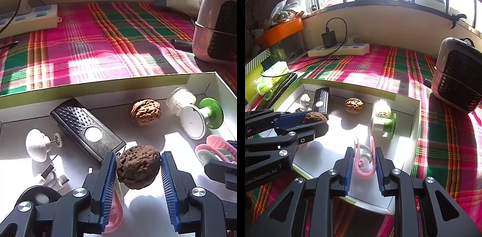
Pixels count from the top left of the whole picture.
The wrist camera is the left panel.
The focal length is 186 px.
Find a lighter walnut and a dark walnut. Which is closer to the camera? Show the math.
Lighter walnut: pixel (146, 112), depth ~ 16.1 cm
Dark walnut: pixel (137, 171), depth ~ 10.4 cm
Comparison: 10.4 < 16.1
Closer to the camera: dark walnut
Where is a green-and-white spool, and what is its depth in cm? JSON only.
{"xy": [201, 116], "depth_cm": 15.5}
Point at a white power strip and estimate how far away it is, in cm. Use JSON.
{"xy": [29, 22], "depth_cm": 25.9}
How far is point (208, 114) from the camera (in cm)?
16.5
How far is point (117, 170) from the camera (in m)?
0.110
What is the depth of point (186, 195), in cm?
7.6
